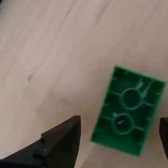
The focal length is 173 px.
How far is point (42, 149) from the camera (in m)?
0.07
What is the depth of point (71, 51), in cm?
12.0
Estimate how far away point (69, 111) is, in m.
0.12
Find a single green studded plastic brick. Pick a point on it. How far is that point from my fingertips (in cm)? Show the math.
Where the fingertips would meet: at (122, 127), depth ≈ 11.0 cm
Single green studded plastic brick: at (129, 110), depth ≈ 11.6 cm
Forward = object depth − fingertip depth = 11.6 − 11.0 = 0.6 cm
Right of the fingertips ≈ 0.6 cm
Down from the fingertips ≈ -1.0 cm
Distance = √(forward² + right² + down²) = √(0.6² + 0.6² + (-1.0)²) = 1.3 cm
